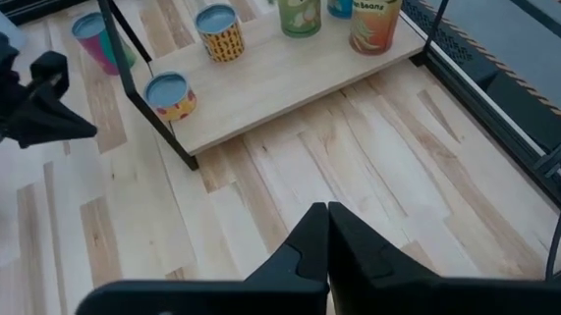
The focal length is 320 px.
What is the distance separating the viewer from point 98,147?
0.519m

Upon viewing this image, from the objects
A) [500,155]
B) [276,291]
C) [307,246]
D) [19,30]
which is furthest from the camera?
[19,30]

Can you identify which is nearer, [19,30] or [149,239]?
[149,239]

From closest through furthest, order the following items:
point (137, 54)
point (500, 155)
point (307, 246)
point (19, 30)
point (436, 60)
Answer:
1. point (307, 246)
2. point (500, 155)
3. point (436, 60)
4. point (137, 54)
5. point (19, 30)

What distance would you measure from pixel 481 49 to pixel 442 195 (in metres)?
1.585

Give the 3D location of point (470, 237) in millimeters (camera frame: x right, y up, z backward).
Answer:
(239, -101, -387)

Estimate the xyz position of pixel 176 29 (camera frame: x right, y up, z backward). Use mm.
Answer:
(-201, 247, -631)

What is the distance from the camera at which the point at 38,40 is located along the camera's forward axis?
2.175 feet

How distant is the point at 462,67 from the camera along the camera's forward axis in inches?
33.41

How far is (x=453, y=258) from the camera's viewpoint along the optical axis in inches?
14.90

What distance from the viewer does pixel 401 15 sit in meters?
0.546

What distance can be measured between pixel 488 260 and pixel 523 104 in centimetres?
140.2

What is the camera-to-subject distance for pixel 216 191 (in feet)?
1.508

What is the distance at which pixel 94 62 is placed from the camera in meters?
0.613

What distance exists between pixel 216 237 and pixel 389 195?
0.784ft

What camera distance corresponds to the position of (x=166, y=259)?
1.385ft

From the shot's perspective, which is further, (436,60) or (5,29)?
(5,29)

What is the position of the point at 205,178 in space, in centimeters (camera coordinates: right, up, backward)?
(-10.8, -3.0, -47.2)

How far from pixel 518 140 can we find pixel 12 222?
0.733 metres

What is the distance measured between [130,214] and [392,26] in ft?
1.496

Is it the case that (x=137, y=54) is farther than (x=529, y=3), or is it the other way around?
(x=529, y=3)

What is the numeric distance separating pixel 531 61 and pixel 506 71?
149 mm

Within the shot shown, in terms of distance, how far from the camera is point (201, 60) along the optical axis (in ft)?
1.712
